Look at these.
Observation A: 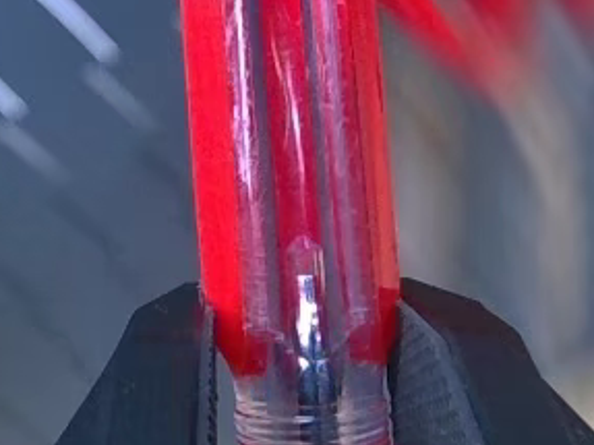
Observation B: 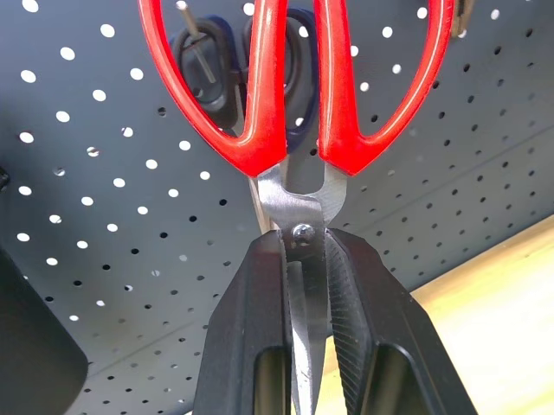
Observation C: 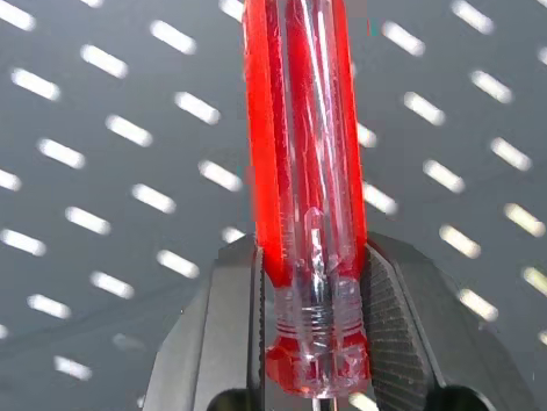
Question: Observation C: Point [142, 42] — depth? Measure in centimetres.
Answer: approx. 15.4 cm

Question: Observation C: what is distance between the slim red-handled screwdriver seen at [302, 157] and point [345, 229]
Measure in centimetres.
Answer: approx. 1.7 cm

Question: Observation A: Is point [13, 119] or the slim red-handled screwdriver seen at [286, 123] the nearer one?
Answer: the slim red-handled screwdriver seen at [286, 123]

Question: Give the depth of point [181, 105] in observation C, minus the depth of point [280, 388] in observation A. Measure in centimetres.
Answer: 6.5 cm

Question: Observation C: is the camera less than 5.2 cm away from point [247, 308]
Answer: no

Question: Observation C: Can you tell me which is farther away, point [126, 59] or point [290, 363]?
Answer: point [126, 59]

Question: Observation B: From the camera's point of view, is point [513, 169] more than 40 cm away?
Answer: no

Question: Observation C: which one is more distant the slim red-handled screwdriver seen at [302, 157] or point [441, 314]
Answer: the slim red-handled screwdriver seen at [302, 157]

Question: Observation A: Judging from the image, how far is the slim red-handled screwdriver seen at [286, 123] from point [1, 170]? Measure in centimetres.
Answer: approx. 10.0 cm

